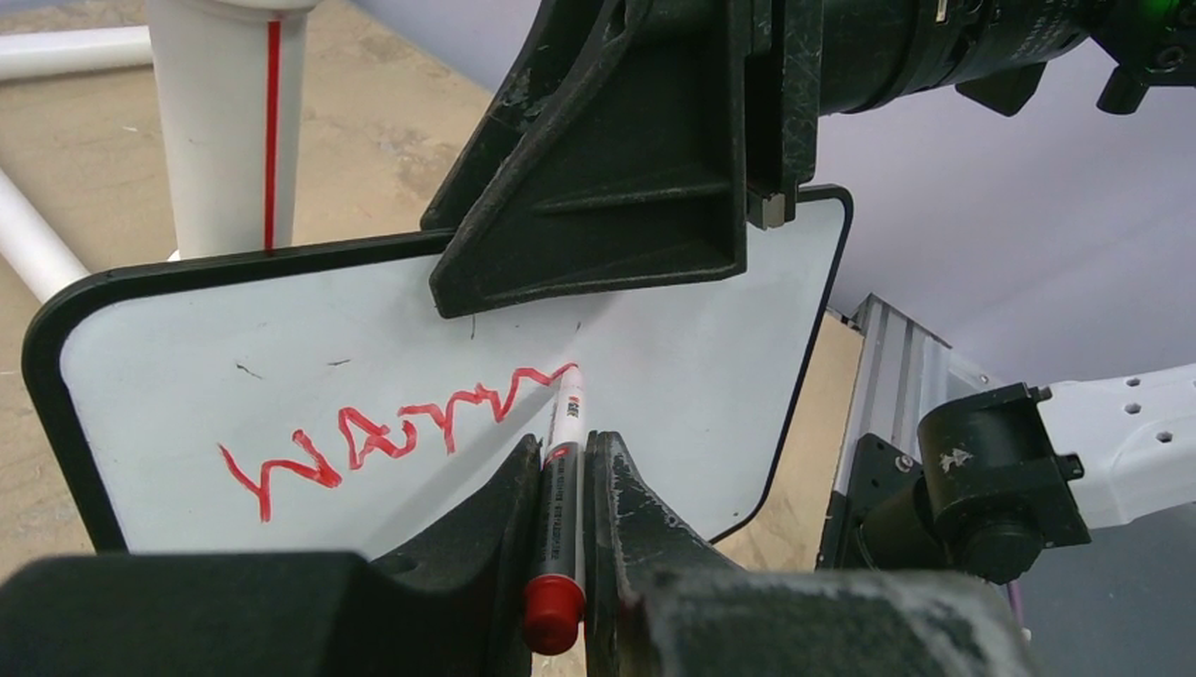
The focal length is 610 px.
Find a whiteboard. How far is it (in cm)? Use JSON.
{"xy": [239, 366], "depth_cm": 14.6}
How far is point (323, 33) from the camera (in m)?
0.576
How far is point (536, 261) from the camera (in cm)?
15.5
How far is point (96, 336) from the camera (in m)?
0.125
